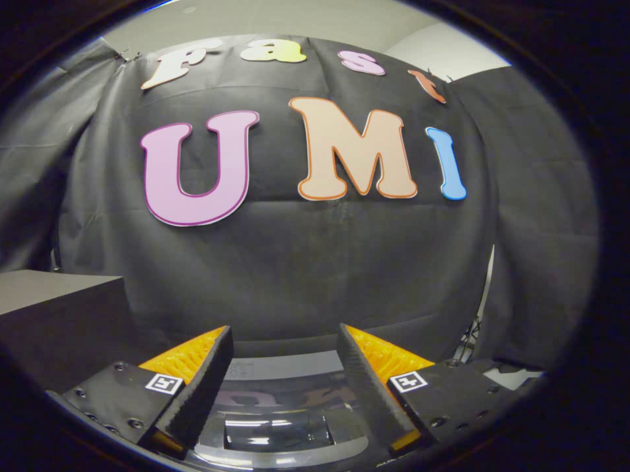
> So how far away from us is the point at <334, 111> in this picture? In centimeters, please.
roughly 48.0 centimeters
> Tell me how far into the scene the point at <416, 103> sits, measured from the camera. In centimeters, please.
roughly 58.9 centimeters
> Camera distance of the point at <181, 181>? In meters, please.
roughly 0.395 meters
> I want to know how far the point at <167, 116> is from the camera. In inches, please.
roughly 14.7 inches
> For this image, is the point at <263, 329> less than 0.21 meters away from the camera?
nope
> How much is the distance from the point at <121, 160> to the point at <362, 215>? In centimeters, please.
roughly 63.8 centimeters
